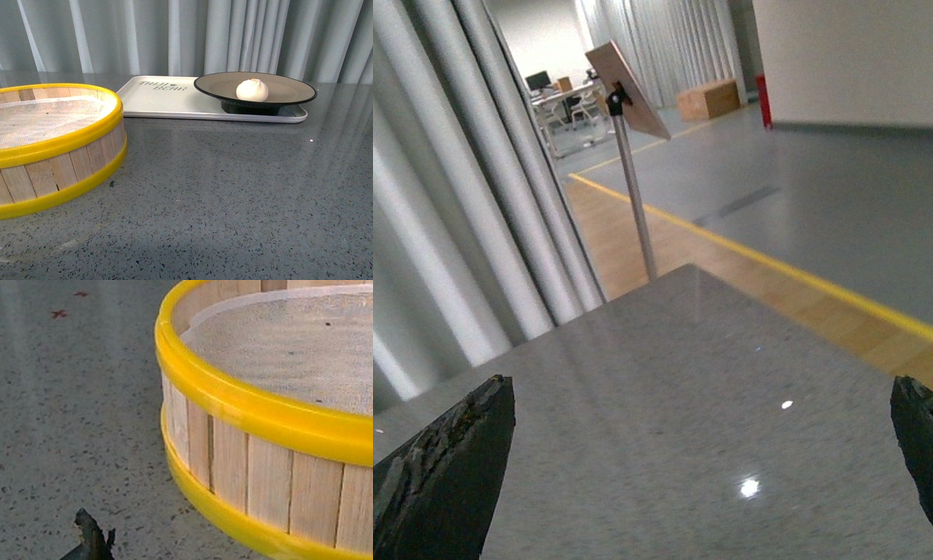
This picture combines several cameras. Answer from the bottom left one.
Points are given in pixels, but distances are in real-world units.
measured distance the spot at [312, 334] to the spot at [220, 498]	0.15 m
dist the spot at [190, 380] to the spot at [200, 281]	0.11 m
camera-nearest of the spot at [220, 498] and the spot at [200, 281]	the spot at [220, 498]
